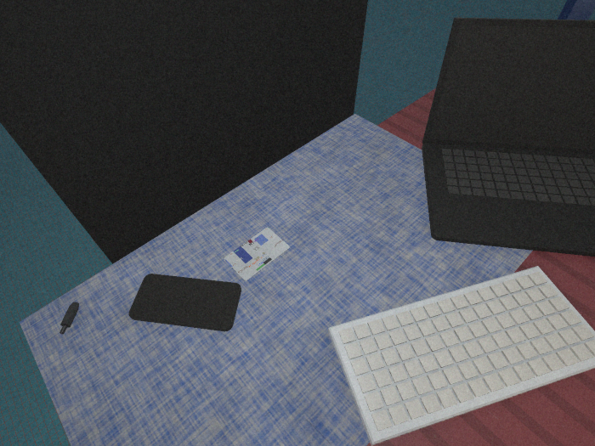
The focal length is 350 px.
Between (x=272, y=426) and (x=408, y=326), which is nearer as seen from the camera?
(x=272, y=426)

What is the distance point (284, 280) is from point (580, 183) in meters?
0.502

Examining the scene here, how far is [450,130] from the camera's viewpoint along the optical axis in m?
0.638

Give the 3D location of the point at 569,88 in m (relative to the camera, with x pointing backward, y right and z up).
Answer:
(-0.575, 0.424, 0.210)

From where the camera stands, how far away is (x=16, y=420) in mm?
1189

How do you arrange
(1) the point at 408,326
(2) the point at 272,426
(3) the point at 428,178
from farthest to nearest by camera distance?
(3) the point at 428,178 > (1) the point at 408,326 > (2) the point at 272,426

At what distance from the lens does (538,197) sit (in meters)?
0.569

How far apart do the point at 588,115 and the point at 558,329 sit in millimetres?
377

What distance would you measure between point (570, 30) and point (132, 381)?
76.1 cm

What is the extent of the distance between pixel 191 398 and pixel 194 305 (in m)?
0.113

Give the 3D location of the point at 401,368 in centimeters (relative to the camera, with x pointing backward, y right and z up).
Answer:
(-40.3, 11.7, -16.5)

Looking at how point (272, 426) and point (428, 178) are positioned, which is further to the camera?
point (428, 178)

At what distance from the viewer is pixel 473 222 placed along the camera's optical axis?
541 millimetres

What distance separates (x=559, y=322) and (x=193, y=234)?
503 mm

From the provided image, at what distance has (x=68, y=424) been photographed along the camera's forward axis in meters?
0.382

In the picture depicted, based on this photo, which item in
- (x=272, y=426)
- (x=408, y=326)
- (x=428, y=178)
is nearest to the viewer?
(x=272, y=426)

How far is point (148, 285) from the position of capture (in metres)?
0.483

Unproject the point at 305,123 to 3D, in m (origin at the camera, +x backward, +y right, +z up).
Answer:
(-1.136, 0.024, 0.318)

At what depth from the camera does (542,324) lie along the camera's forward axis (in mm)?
435

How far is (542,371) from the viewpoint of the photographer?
15.77 inches

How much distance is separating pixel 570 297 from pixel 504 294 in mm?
95

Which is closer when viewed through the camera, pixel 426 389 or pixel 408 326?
pixel 426 389

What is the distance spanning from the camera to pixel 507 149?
2.113ft
